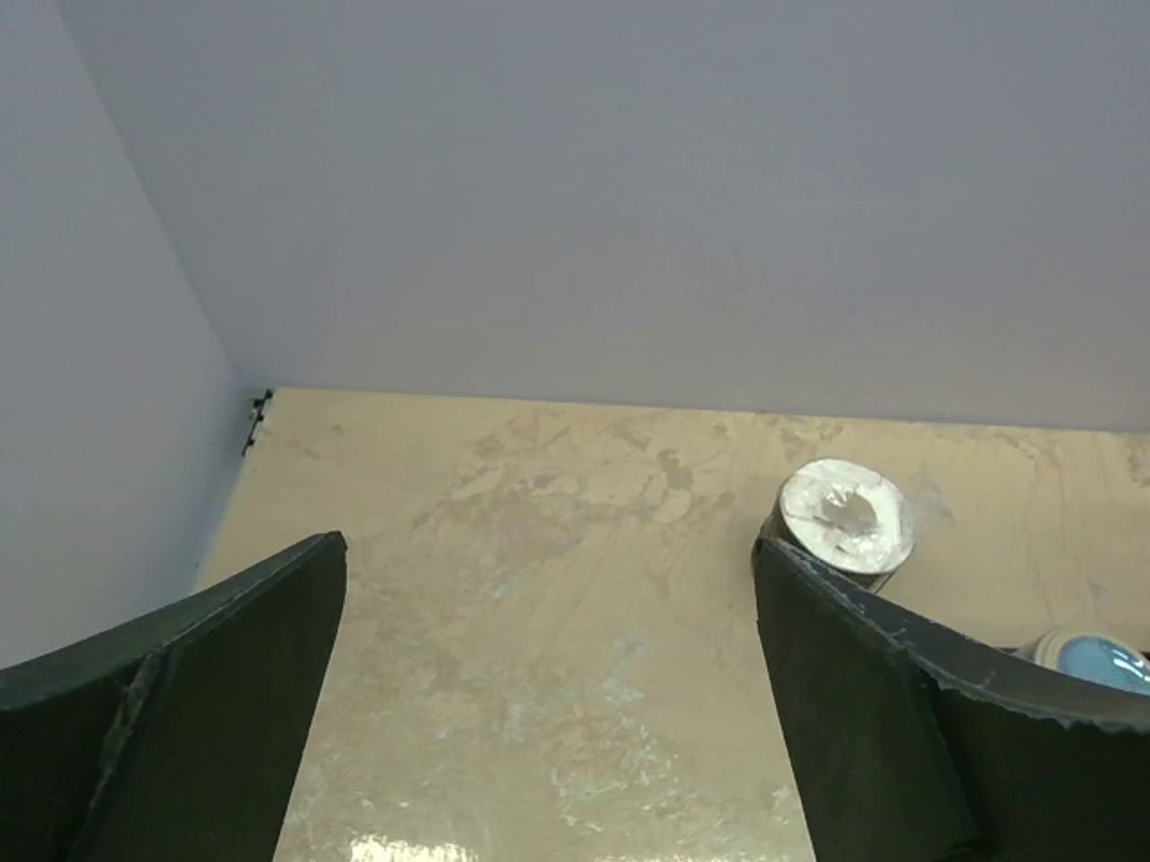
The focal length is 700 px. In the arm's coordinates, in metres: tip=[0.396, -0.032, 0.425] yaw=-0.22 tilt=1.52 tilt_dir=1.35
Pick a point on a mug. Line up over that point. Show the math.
Mug: pixel (841, 521)
Going straight down, the gripper lands at: (553, 858)
Error right in the picture: about 0.207 m
Error up in the picture: about 0.197 m
Picture right, in the arm's axes = (cos(yaw), sin(yaw)) = (cos(-0.22), sin(-0.22)) = (0.976, -0.218)
Picture up, in the arm's axes = (-sin(yaw), cos(yaw)) = (0.218, 0.976)
Move = error right * picture right + error up * picture up = 0.207 * (0.976, -0.218) + 0.197 * (0.218, 0.976) = (0.245, 0.147) m
New position = tip + move = (0.396, -0.032) + (0.245, 0.147) = (0.641, 0.115) m
Length of the move = sqrt(0.245^2 + 0.147^2) = 0.286 m
Lined up to begin with (within 0.02 m)? 0.286 >= 0.02, so no
